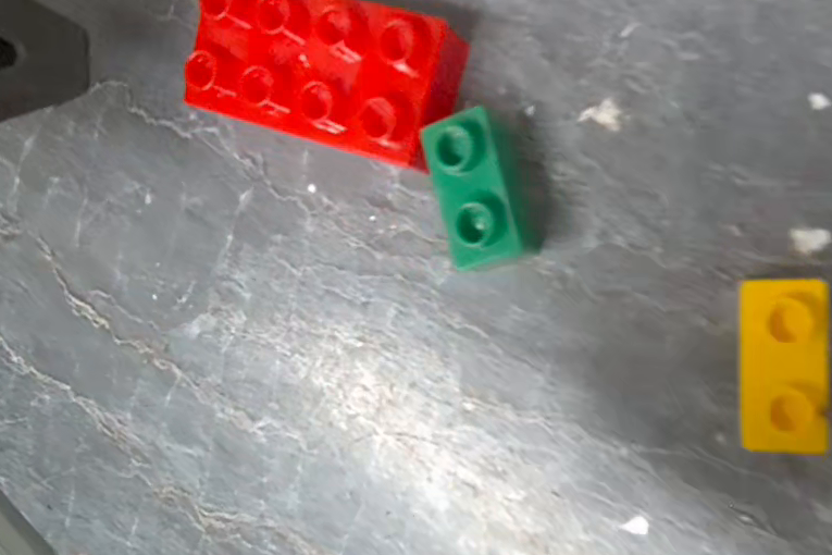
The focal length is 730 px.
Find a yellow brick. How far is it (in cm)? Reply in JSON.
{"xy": [783, 310], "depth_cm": 14.1}
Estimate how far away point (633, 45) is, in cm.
16.9
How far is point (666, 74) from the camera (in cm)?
16.6
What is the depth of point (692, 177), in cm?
16.6
